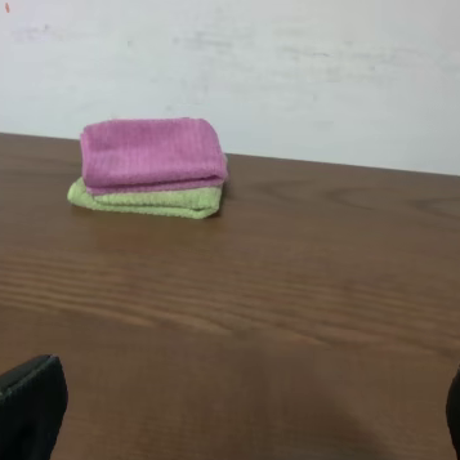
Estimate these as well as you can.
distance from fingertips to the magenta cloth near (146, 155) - 40.8 centimetres
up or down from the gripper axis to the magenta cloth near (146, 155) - down
